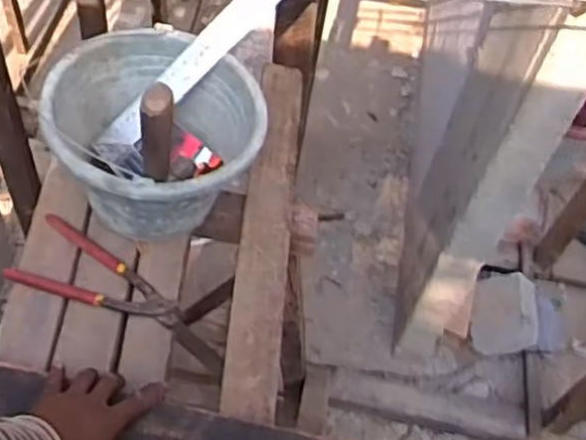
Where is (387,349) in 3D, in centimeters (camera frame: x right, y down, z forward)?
(30.9, 43.2, 246.0)

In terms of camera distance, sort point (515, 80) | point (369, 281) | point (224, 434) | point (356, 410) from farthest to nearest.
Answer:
point (369, 281), point (356, 410), point (515, 80), point (224, 434)

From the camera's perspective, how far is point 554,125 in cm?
144.1

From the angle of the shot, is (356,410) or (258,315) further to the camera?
(356,410)

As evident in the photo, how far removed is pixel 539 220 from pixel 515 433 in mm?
778

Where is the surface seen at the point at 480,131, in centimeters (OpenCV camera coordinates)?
(42.4, -20.2, 170.4)

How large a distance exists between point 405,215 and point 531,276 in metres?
0.457

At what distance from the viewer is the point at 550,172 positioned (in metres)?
2.832

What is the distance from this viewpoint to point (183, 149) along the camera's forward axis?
863 mm

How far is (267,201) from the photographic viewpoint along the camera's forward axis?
905 mm

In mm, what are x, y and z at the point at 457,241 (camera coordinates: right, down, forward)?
(395, 51, 1806)

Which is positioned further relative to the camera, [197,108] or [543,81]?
[543,81]

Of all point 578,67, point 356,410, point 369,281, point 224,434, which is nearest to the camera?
point 224,434

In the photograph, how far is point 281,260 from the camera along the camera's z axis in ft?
2.806

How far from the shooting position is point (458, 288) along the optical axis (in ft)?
6.439

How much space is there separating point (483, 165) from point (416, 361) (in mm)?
883

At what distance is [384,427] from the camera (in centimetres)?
220.4

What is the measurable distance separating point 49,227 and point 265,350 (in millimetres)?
303

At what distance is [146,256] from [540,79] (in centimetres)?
86.7

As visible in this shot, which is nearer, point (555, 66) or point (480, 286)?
point (555, 66)

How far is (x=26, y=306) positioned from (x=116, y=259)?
115 mm

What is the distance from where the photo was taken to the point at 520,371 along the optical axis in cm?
233.0

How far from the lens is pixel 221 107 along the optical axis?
0.874 meters
